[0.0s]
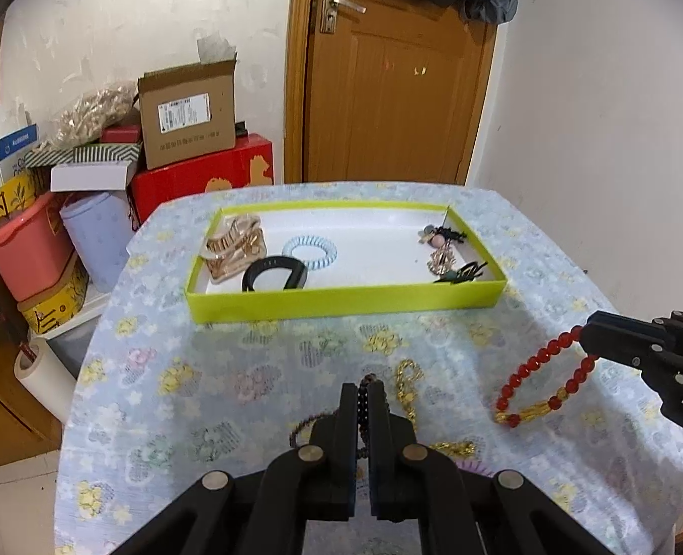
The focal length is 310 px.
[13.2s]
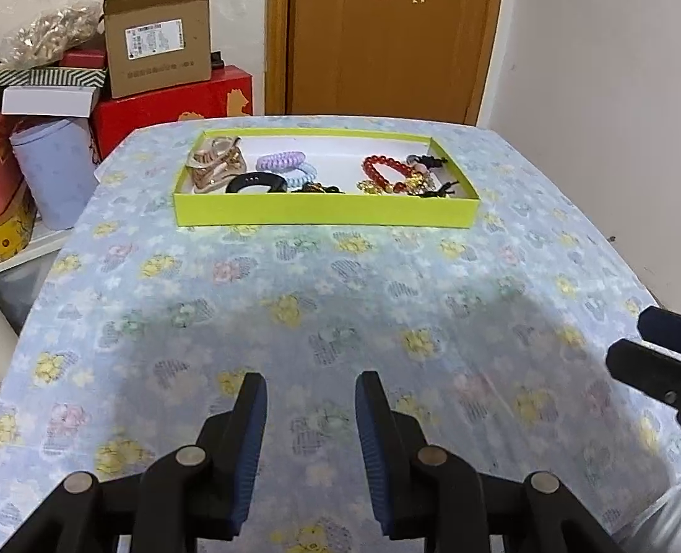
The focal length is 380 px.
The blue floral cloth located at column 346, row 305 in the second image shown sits 27 cm from the camera.
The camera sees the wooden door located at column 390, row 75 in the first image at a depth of 92 cm.
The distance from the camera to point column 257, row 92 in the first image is 81 cm.
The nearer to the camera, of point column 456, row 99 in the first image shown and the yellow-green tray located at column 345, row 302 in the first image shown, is the yellow-green tray located at column 345, row 302 in the first image shown.
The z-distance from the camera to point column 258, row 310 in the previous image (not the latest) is 24 cm.
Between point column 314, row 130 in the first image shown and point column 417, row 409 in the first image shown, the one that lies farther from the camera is point column 314, row 130 in the first image shown.
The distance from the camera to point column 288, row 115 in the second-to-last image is 89 cm.
